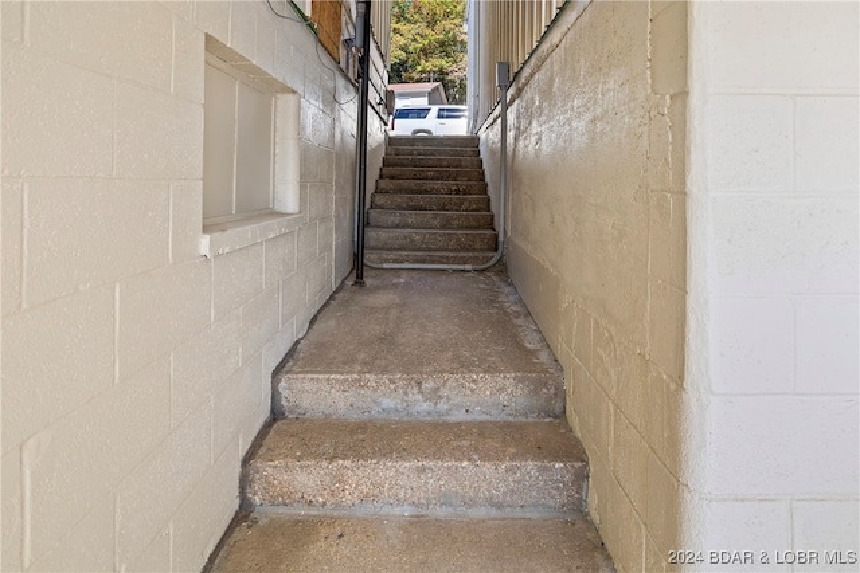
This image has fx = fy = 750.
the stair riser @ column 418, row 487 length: 1.2 m
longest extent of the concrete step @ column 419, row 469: 1.2 m
